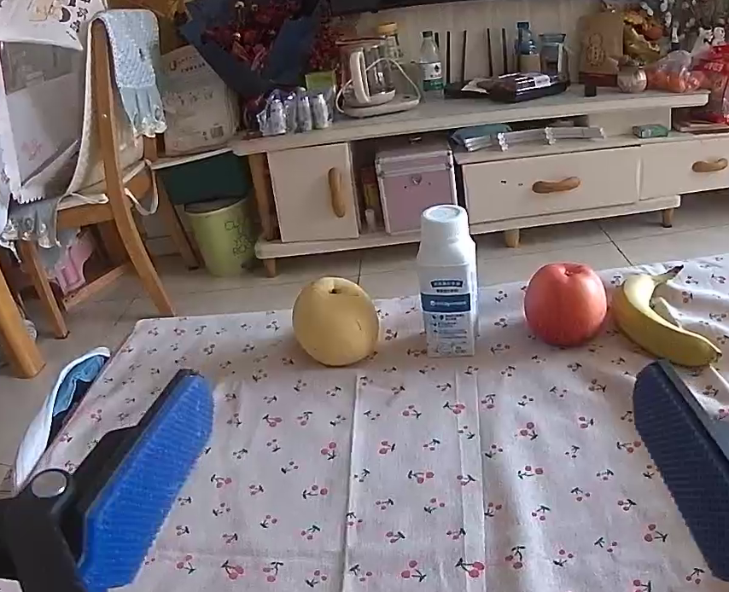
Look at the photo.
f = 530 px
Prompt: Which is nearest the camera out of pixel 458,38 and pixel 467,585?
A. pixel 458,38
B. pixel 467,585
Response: B

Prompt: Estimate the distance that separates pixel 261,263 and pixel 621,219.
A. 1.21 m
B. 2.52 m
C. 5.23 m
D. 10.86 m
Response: A

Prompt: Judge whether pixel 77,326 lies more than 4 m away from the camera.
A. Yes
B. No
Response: B

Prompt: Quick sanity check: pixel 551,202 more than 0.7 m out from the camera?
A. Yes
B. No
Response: A

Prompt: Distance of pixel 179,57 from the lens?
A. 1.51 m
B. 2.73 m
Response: A

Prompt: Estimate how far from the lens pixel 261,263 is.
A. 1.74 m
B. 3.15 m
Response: A

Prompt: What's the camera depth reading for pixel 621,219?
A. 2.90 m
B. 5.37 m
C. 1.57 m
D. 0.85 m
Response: C

